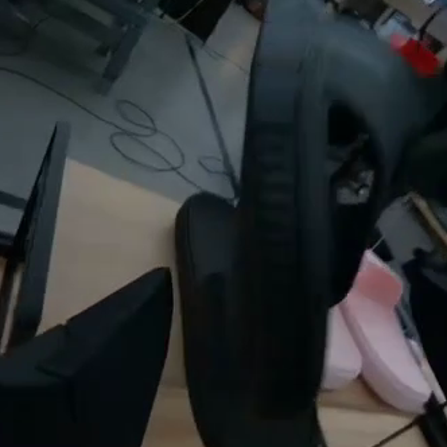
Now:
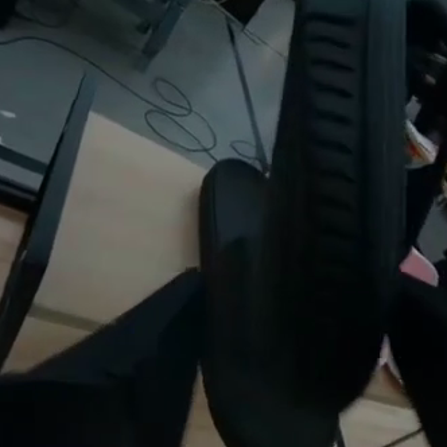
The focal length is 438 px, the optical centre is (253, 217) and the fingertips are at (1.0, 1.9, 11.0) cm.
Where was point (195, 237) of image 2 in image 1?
[174, 268]
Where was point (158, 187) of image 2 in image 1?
[135, 226]
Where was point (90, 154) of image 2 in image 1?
[70, 201]
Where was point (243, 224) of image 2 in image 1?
[217, 258]
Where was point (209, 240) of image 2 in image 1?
[187, 273]
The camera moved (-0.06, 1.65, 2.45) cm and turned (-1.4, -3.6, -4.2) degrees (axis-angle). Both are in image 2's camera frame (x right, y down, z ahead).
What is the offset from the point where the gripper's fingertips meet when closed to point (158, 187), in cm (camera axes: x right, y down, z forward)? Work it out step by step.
Match in image 1: (135, 226)
Lens distortion: small
Corrected for the turn = (135, 226) rotated by (1.4, 3.6, 4.2) degrees = (164, 208)
Disparity in y = 208 - 187 = 21 px
Pixels from centre = 208 - 217 = -9 px
Depth = (focal length · move down - pixels from centre · move ahead) / disparity = (438 · 1.65 - (-9) · 2.45) / 21 = (722.7 - (-22.05)) / 21 = 744.75 / 21 = 35.5 cm
Right of the camera = (x - centre x) · depth / focal length = (158 - 253) · 35.5 / 438 = -7.7 cm
Down from the camera = (y - centre y) · depth / focal length = (187 - 217) · 35.5 / 438 = -2.4 cm
From the fingertips = (right, down, depth) - fingertips = (-7.7, -2.4, 35.5) - (1.0, 1.9, 11.0) = (-8.7, -4.3, 24.5) cm
Between the fingers? no
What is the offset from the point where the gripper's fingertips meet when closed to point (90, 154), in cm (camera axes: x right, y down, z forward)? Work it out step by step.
Match in image 1: (70, 201)
Lens distortion: small
Corrected for the turn = (70, 201) rotated by (1.4, 3.6, 4.2) degrees = (103, 179)
Disparity in y = 179 - 154 = 25 px
Pixels from centre = 179 - 217 = -38 px
Depth = (focal length · move down - pixels from centre · move ahead) / disparity = (438 · 1.65 - (-38) · 2.45) / 25 = (722.7 - (-93.1)) / 25 = 815.8 / 25 = 32.6 cm
Right of the camera = (x - centre x) · depth / focal length = (90 - 253) · 32.6 / 438 = -12.1 cm
Down from the camera = (y - centre y) · depth / focal length = (154 - 217) · 32.6 / 438 = -4.7 cm
From the fingertips = (right, down, depth) - fingertips = (-12.1, -4.7, 32.6) - (1.0, 1.9, 11.0) = (-13.1, -6.6, 21.6) cm
Between the fingers? no
